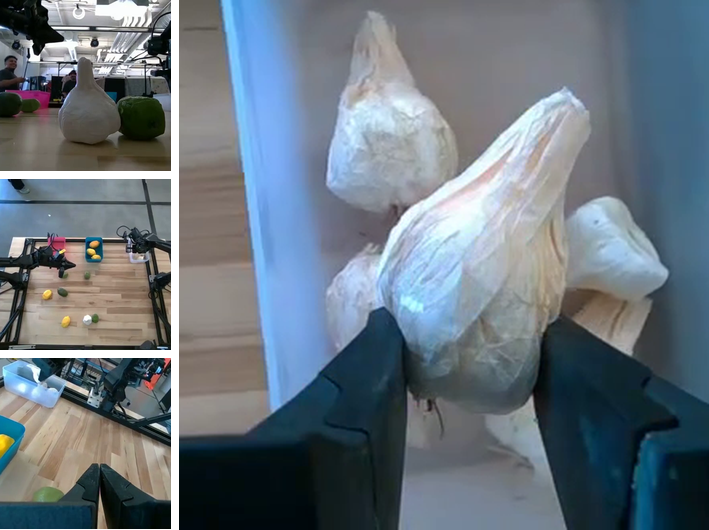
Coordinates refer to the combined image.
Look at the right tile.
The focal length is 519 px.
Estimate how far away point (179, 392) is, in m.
0.173
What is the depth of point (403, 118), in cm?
14.6
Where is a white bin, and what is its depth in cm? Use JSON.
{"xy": [663, 131], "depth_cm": 17.4}
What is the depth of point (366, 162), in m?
0.146
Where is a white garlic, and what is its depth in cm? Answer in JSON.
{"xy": [475, 267], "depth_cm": 9.3}
